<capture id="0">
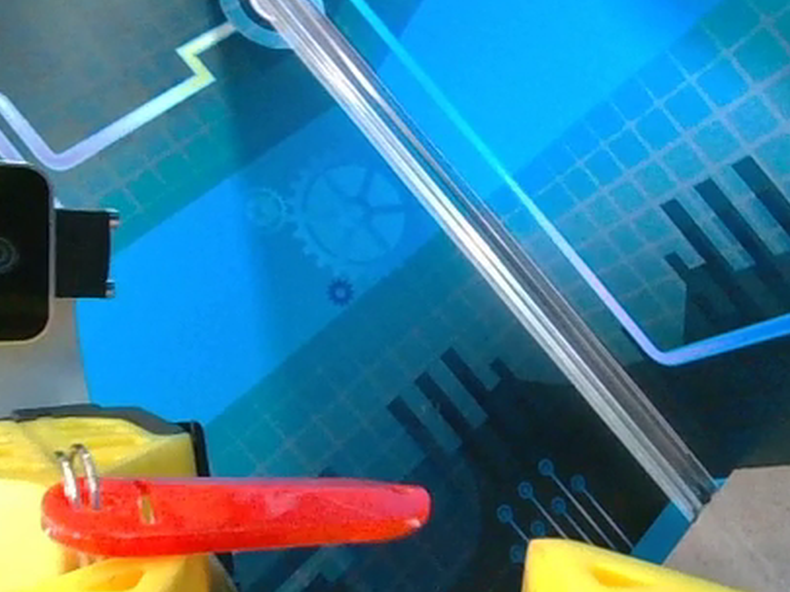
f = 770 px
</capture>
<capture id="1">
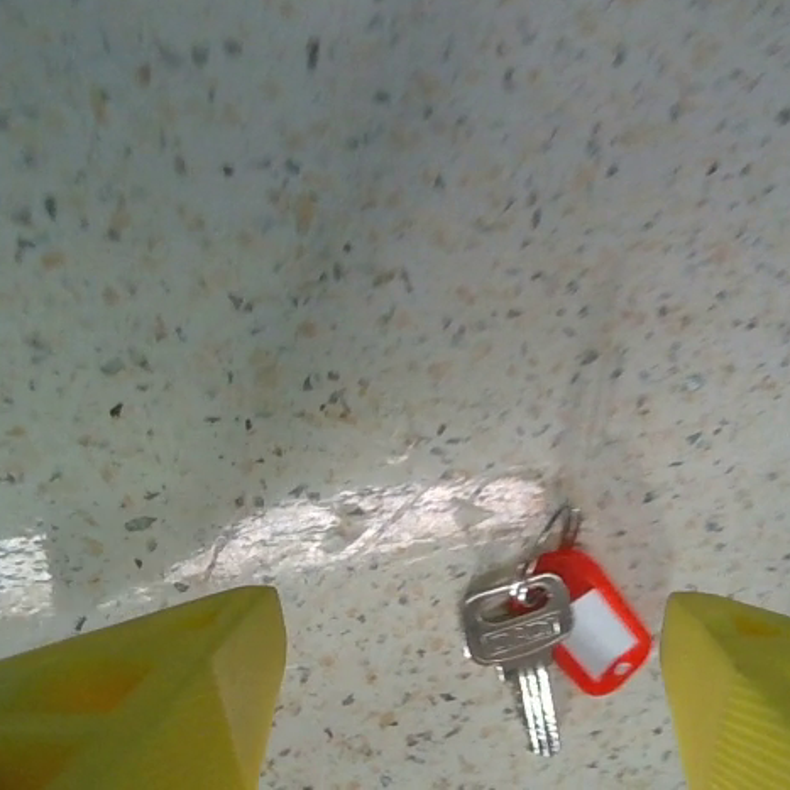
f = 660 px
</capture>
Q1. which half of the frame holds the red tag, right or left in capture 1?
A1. right

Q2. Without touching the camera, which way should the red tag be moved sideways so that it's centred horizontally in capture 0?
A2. right

